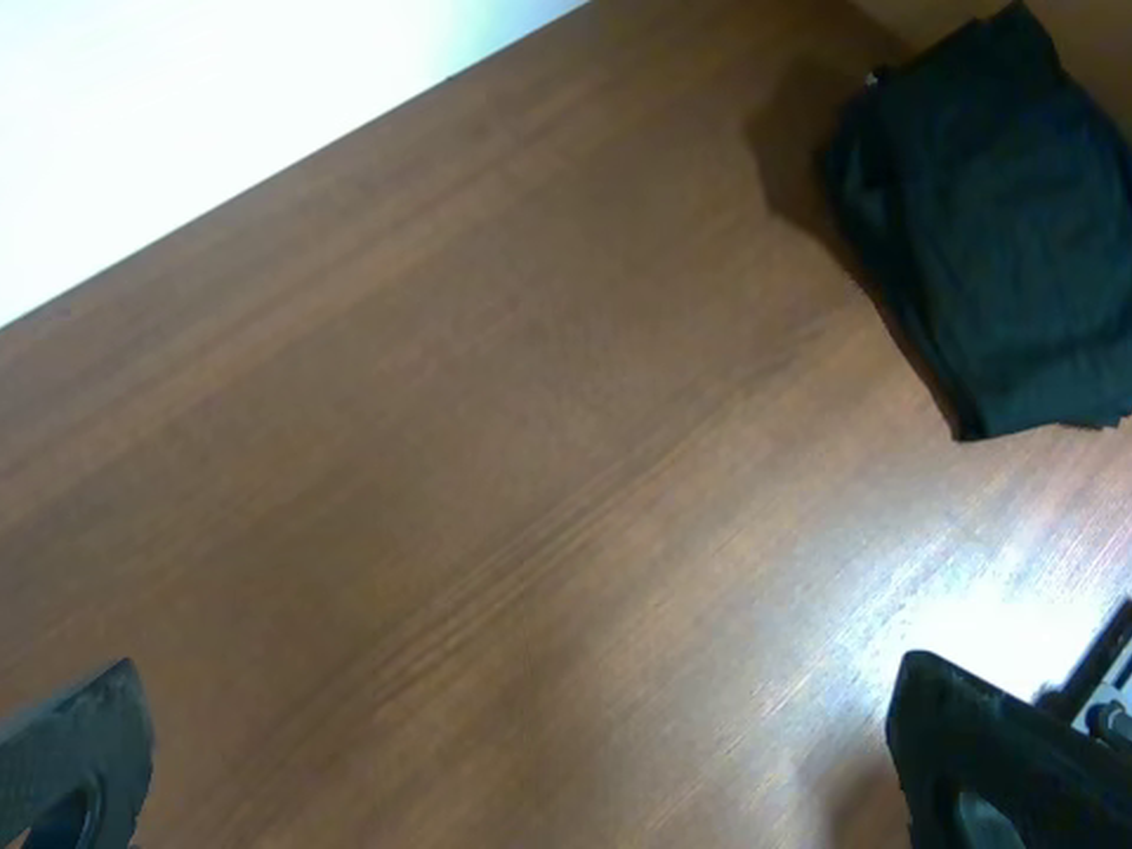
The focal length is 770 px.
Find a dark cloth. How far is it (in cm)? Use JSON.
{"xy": [1008, 215], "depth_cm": 63.9}
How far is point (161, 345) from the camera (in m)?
0.596
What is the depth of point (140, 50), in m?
0.502
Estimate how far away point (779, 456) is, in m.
0.618
